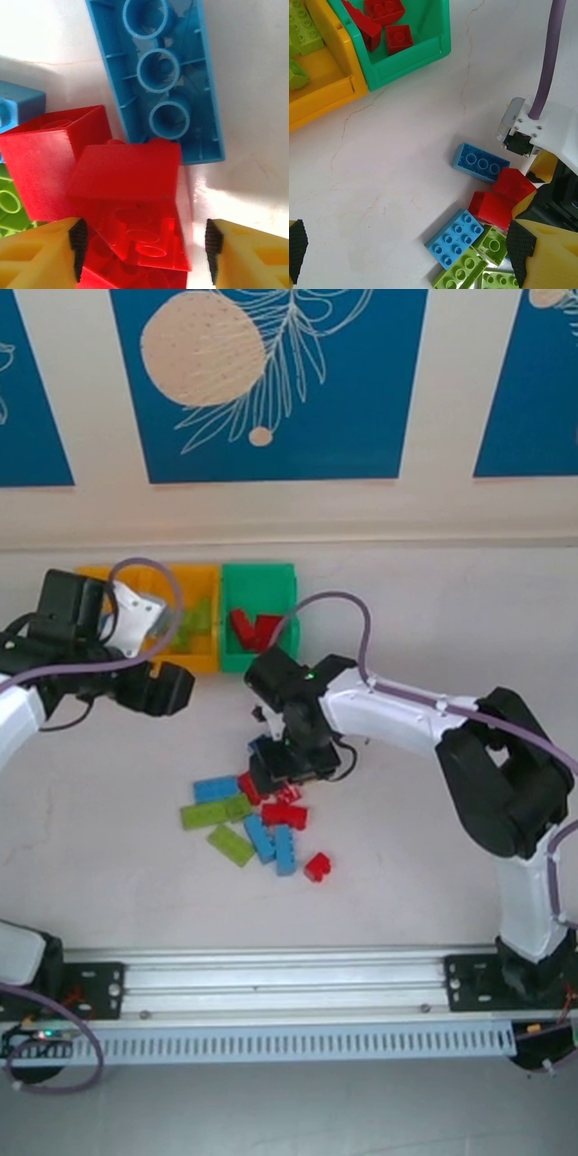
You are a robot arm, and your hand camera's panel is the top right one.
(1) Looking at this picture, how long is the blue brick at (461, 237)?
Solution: Around 2.5 inches
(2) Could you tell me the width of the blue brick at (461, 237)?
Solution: Around 1.4 inches
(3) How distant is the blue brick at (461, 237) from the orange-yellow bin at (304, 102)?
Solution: Around 9.0 inches
